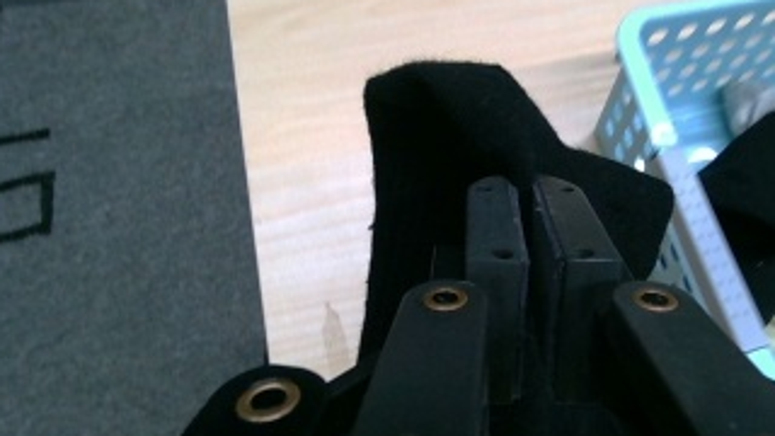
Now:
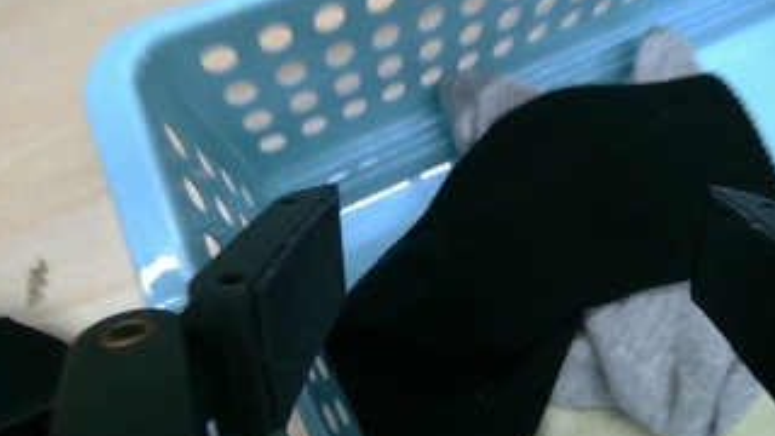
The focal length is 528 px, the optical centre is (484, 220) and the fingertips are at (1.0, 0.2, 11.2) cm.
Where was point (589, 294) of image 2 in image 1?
out of view
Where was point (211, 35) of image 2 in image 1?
[667, 22]
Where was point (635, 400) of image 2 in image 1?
out of view
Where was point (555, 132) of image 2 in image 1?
out of view
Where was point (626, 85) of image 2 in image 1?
out of view
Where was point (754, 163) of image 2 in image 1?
out of view
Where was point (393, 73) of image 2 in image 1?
[710, 72]
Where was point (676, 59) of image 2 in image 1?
out of view
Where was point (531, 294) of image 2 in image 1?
out of view
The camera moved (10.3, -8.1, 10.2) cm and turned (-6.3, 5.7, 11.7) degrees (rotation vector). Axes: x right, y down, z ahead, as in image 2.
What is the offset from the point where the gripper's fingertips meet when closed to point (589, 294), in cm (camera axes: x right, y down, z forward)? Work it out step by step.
In image 1: out of view, so can't triangulate
Depth ≈ 16.1 cm
Right of the camera = (x - centre x) * depth / focal length = (589 - 484) * 16.1 / 528 = 3.2 cm
Down from the camera = (y - centre y) * depth / focal length = (294 - 220) * 16.1 / 528 = 2.3 cm
From the fingertips = (right, down, depth) - fingertips = (3.2, 2.3, 16.1) - (1.0, 0.2, 11.2) = (2.2, 2.1, 4.9) cm
Between the fingers? no
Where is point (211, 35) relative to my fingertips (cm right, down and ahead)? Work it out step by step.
In image 1: (667, 22)
Lens distortion: small
Without the rotation = (667, 22) rotated by (6.3, -5.7, -11.7) degrees = (568, -70)
Disparity in x = 568 - 211 = 357 px
Pixels from centre = 568 - 484 = 84 px
Depth = (focal length * move right - pixels from centre * move ahead) / disparity = (528 * 10.3 - 84 * 10.2) / 357 = (5438.4 - 856.8) / 357 = 4581.6 / 357 = 12.8 cm
Right of the camera = (x - centre x) * depth / focal length = (211 - 484) * 12.8 / 528 = -6.6 cm
Down from the camera = (y - centre y) * depth / focal length = (35 - 220) * 12.8 / 528 = -4.5 cm
From the fingertips = (right, down, depth) - fingertips = (-6.6, -4.5, 12.8) - (1.0, 0.2, 11.2) = (-7.6, -4.7, 1.6) cm
Between the fingers? no
